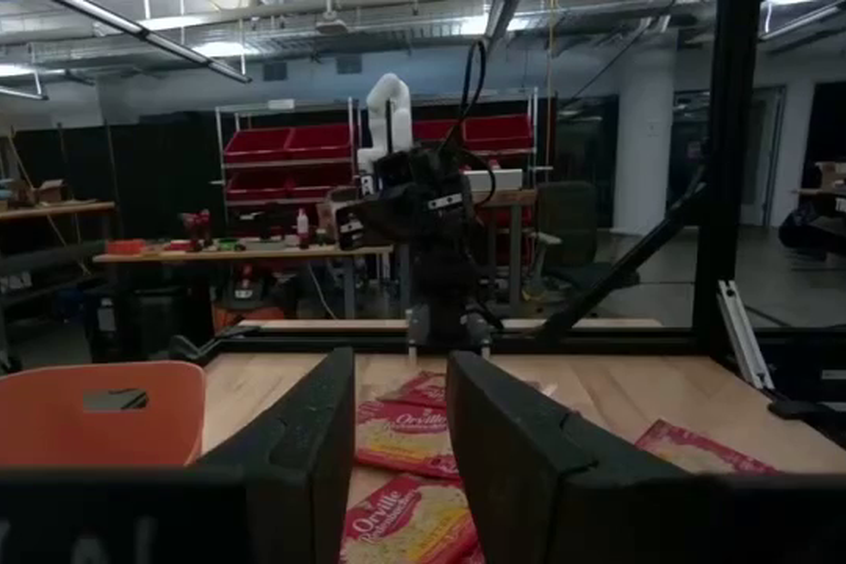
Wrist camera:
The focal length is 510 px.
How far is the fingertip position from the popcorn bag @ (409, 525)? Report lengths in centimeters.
33.3
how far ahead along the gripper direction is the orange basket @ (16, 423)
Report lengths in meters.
0.255
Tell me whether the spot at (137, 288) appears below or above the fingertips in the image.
above
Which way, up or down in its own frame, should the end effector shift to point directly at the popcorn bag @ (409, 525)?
down
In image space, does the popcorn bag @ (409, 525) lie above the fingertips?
no
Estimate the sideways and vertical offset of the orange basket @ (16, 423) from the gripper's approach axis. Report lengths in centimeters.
29.8 left / 19.3 down
